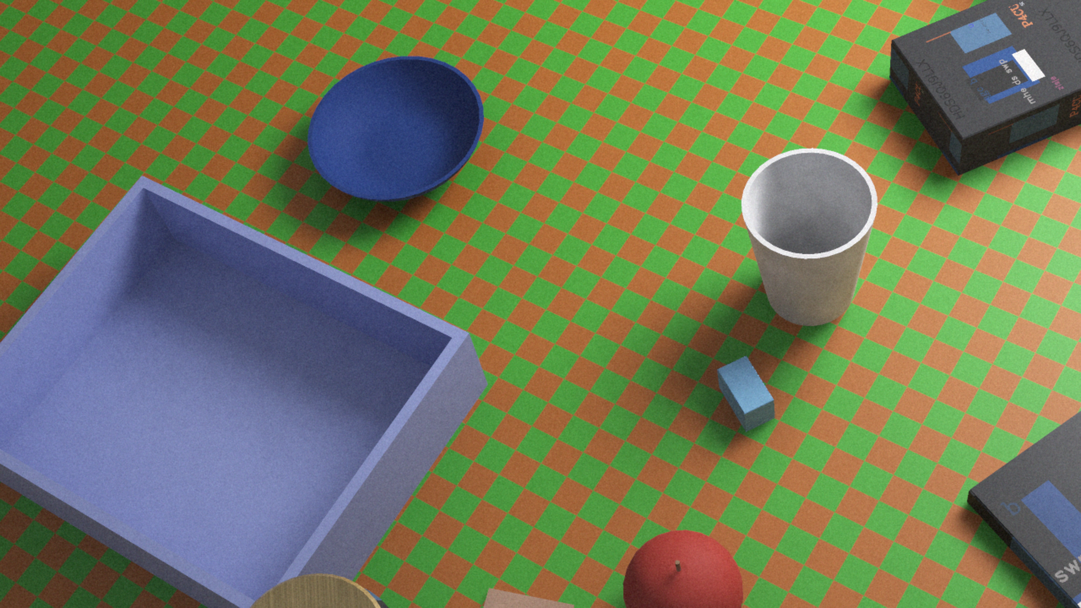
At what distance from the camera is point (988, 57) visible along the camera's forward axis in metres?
1.048

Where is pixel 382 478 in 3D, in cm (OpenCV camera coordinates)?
(-9.2, 10.2, 94.6)

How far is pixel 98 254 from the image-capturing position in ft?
3.456

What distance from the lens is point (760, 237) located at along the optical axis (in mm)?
937

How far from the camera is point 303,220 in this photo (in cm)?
111.3

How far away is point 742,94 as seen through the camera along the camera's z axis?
3.653 feet

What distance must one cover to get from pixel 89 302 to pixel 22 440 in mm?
98

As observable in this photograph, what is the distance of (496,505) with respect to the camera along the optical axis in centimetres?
97.9

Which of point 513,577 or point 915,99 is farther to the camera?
point 915,99

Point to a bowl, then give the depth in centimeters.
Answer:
[396,128], 113.8 centimeters

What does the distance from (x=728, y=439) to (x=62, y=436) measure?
42.7 centimetres

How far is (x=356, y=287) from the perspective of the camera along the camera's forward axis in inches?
39.33

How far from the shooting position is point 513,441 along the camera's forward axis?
100.0 centimetres

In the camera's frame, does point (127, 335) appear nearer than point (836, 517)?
No

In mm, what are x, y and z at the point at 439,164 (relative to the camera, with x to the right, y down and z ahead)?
(-69, -96, 1116)

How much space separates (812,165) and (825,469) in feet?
0.594

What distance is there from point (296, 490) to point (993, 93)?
0.506 metres

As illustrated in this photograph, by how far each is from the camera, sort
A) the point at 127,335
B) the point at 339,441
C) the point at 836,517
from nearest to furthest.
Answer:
the point at 836,517
the point at 339,441
the point at 127,335
